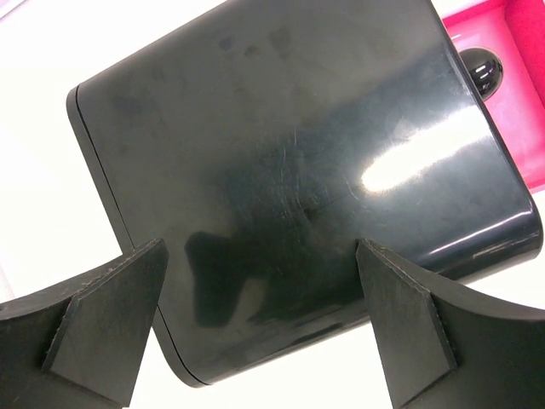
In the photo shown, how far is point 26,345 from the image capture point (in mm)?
66

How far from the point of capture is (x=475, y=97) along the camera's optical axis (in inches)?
5.87

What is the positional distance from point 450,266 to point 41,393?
0.154 m

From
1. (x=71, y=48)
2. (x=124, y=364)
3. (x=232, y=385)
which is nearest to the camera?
(x=124, y=364)

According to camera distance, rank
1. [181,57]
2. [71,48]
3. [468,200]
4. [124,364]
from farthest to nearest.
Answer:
[71,48], [181,57], [468,200], [124,364]

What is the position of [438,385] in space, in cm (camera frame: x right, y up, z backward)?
(3.9, -4.3, -7.9)

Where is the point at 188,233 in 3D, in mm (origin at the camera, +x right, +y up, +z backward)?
(-44, -15, -167)

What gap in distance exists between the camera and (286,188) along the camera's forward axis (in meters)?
0.160

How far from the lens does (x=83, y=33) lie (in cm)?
38.9

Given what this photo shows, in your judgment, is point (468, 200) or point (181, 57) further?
point (181, 57)

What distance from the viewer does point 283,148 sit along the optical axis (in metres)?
0.161

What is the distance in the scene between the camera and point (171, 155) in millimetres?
169

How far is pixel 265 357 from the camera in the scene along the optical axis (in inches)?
6.55

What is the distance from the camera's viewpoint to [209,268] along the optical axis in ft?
0.542

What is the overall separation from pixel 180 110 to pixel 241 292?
3.80 inches

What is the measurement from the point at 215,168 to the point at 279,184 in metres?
0.033

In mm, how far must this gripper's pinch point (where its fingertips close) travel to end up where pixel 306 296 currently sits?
34

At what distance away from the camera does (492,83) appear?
6.74 inches

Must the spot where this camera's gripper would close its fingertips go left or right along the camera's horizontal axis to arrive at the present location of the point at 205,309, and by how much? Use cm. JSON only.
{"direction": "left", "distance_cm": 2.8}

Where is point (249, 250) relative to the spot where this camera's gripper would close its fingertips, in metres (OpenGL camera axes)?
(-0.006, -0.004, -0.013)

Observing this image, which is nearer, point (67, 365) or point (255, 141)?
point (67, 365)

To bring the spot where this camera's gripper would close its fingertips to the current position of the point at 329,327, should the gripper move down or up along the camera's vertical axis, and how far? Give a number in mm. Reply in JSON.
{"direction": "down", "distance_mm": 41}

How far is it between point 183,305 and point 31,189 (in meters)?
0.343

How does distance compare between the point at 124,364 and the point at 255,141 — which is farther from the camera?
the point at 255,141

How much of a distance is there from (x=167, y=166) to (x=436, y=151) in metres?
0.129

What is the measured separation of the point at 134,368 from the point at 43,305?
0.054 m

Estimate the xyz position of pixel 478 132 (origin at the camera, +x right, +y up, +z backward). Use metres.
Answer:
(0.091, 0.032, -0.148)
